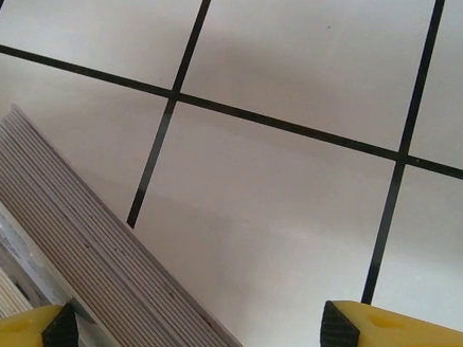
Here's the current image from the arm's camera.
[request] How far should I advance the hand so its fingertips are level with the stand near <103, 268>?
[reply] 0.7 centimetres
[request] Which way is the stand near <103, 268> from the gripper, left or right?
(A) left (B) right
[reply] A
